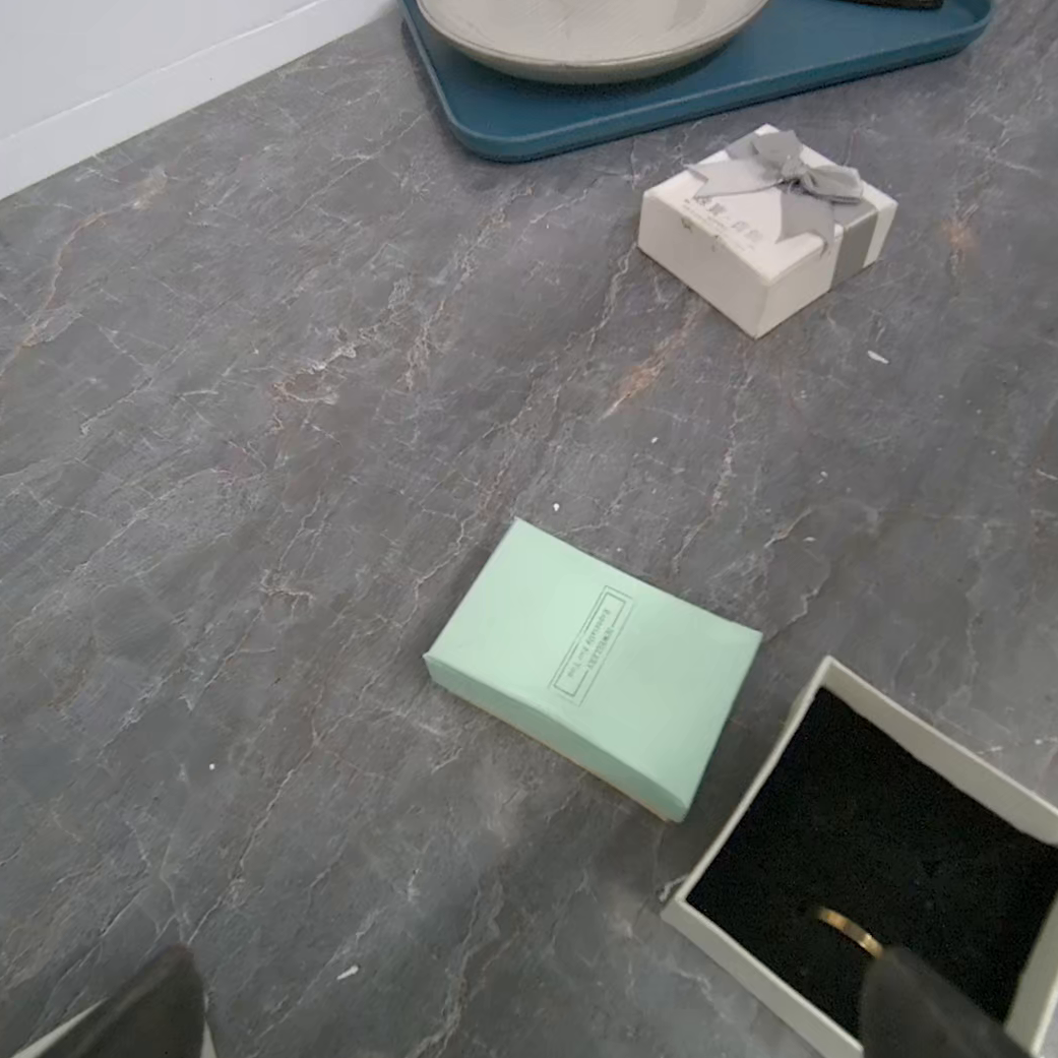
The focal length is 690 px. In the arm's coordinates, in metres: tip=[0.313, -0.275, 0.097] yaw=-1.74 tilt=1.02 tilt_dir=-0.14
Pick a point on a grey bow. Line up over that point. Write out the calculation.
Grey bow: pixel (790, 162)
Spot straight below the gripper: (557, 995)
Error right in the image ~ 0.106 m
Error up in the image ~ 0.286 m
Image right, in the arm's axes = (cos(yaw), sin(yaw)) = (cos(-1.74), sin(-1.74)) = (-0.168, -0.986)
Image up, in the arm's axes = (-sin(yaw), cos(yaw)) = (0.986, -0.168)
Move = error right * image right + error up * image up = 0.106 * (-0.168, -0.986) + 0.286 * (0.986, -0.168) = (0.264, -0.153) m
Target = tip + move = (0.313, -0.275) + (0.264, -0.153) = (0.577, -0.428) m
Length of the move = sqrt(0.264**2 + (-0.153)**2) = 0.305 m
Lined up already (within 0.02 m)? 0.305 >= 0.02, so no
